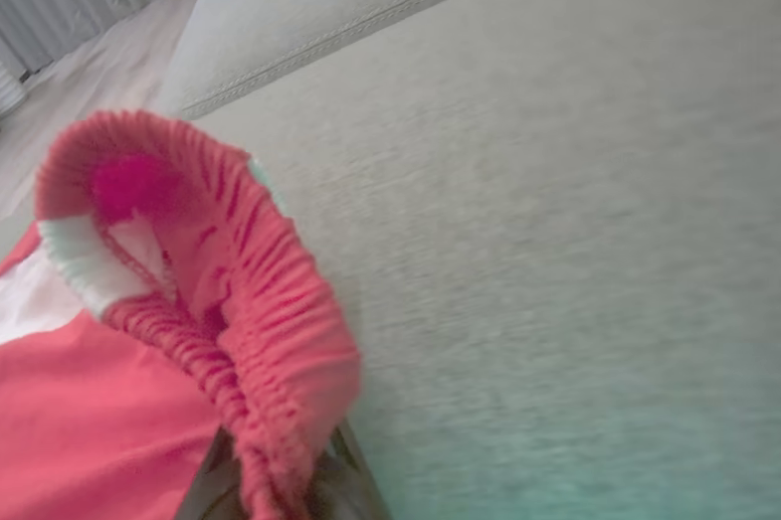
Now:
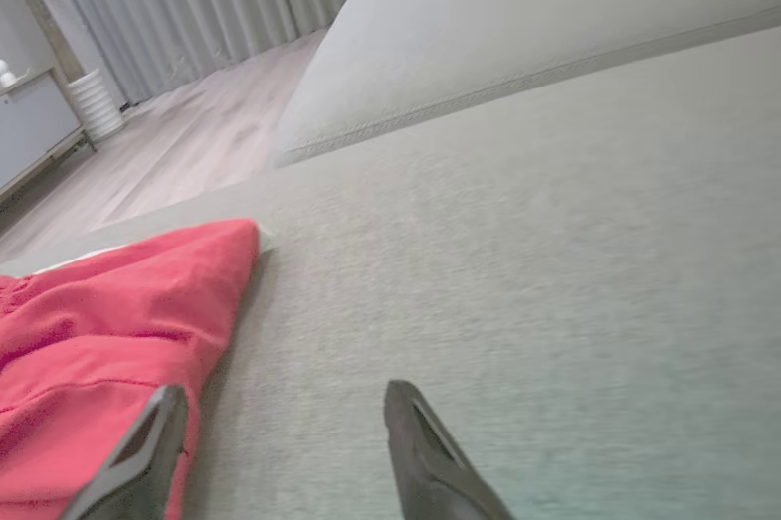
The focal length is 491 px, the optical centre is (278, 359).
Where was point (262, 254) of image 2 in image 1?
hidden
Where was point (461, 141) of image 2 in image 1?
[355, 87]
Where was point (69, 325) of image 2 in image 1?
moved
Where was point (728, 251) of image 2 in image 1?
[778, 251]
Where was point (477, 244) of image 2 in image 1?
[379, 259]
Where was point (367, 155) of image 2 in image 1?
[242, 119]
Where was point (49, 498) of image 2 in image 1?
out of view
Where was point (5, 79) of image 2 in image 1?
out of view
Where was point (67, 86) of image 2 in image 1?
out of view
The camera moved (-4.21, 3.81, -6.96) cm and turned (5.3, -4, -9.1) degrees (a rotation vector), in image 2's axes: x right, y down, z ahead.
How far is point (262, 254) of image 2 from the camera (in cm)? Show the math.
In image 1: hidden, so can't triangulate
Depth ≈ 26.4 cm
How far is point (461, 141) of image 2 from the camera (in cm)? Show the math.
In image 1: (355, 87)
Lens distortion: small
With the camera's turn undone = (355, 87) rotated by (-5.3, 4, 9.1) degrees = (424, 157)
Disparity in x = 424 − 461 = -37 px
Pixels from centre = 424 − 278 = 146 px
Depth = (focal length × move right − pixels from centre × move ahead) / disparity = (491 × (-4.21) − 146 × (-6.96)) / (-37) = (-2067.11 − (-1016.16)) / (-37) = -1050.95 / (-37) = 28.4 cm
